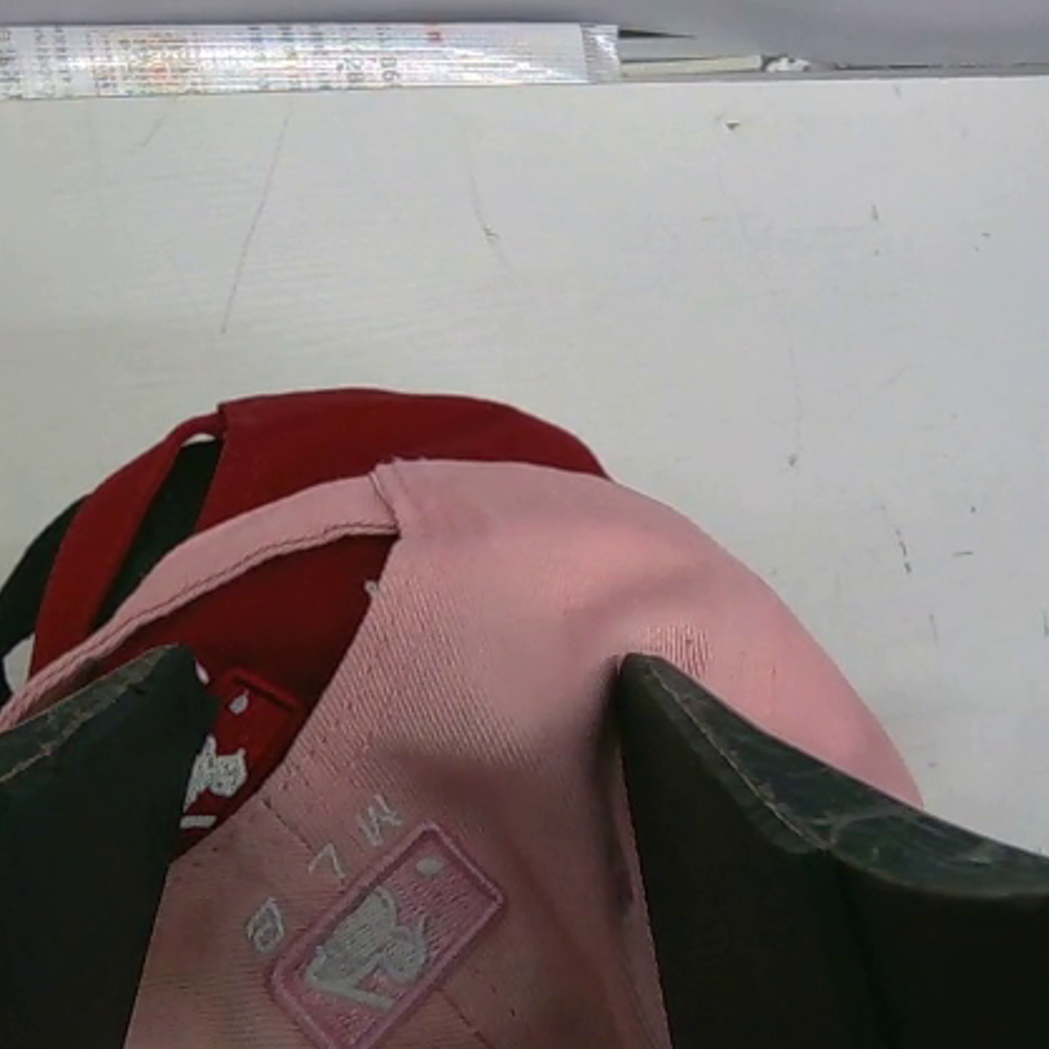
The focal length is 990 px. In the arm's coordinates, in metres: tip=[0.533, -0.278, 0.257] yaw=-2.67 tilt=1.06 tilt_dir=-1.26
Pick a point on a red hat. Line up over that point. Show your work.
Red hat: at (282, 455)
Going straight down, the gripper lands at: (402, 675)
Gap right in the image: about -0.018 m
Gap up in the image: about 0.036 m
Image right, in the arm's axes = (cos(yaw), sin(yaw)) = (cos(-2.67), sin(-2.67)) = (-0.891, -0.454)
Image up, in the arm's axes = (-sin(yaw), cos(yaw)) = (0.454, -0.891)
Move = gap right * image right + gap up * image up = -0.018 * (-0.891, -0.454) + 0.036 * (0.454, -0.891) = (0.032, -0.024) m
Goal = tip + move = (0.533, -0.278) + (0.032, -0.024) = (0.565, -0.302) m
Length of the move = sqrt(0.032^2 + (-0.024)^2) = 0.040 m
Lined up to begin with (within 0.02 m)? 0.040 >= 0.02, so no
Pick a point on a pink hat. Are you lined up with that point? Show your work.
Pink hat: at (533, 606)
Going straight down, the gripper lands at: (402, 675)
Gap right in the image: about 0.017 m
Gap up in the image: about 0.009 m
Image right, in the arm's axes = (cos(yaw), sin(yaw)) = (cos(-2.67), sin(-2.67)) = (-0.891, -0.454)
Image up, in the arm's axes = (-sin(yaw), cos(yaw)) = (0.454, -0.891)
Move = gap right * image right + gap up * image up = 0.017 * (-0.891, -0.454) + 0.009 * (0.454, -0.891) = (-0.011, -0.016) m
Goal = tip + move = (0.533, -0.278) + (-0.011, -0.016) = (0.522, -0.294) m
Length of the move = sqrt((-0.011)^2 + (-0.016)^2) = 0.019 m
Lined up (within 0.02 m)? 0.019 < 0.02, so yes
